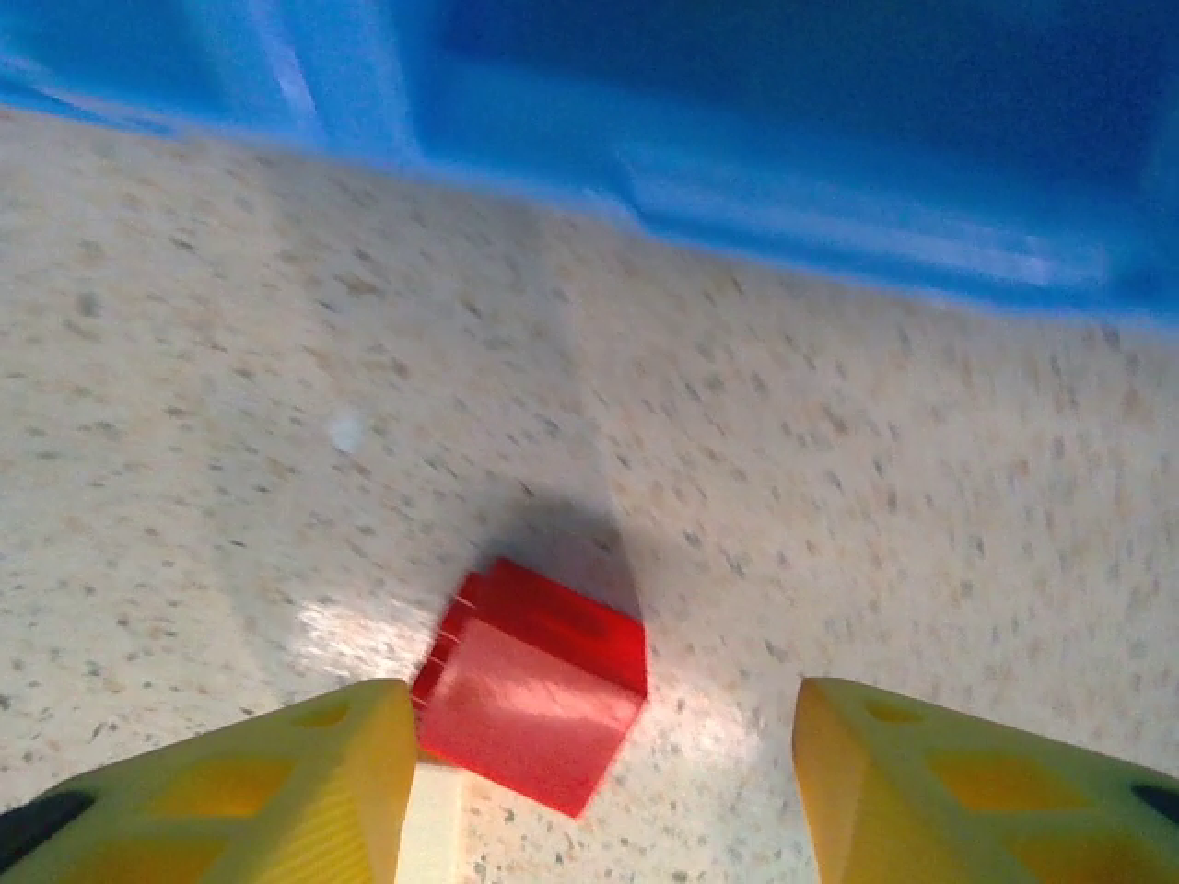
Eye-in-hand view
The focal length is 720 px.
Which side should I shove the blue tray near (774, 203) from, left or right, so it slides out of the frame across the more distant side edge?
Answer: right
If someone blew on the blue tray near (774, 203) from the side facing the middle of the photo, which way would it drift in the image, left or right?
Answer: right
